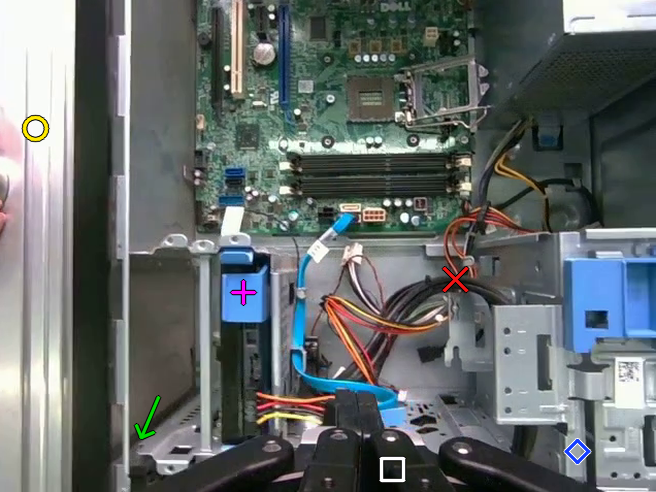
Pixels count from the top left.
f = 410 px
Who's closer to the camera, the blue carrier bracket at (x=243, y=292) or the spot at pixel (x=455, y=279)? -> blue carrier bracket at (x=243, y=292)
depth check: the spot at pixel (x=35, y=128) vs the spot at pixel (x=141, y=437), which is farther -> spot at pixel (x=35, y=128)
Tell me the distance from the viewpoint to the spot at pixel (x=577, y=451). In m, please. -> 0.207
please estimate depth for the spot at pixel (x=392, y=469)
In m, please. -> 0.096
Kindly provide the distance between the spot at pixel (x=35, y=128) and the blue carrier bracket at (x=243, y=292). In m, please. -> 0.335
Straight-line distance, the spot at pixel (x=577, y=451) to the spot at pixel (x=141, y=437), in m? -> 0.247
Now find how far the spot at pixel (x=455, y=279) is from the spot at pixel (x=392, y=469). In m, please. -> 0.224
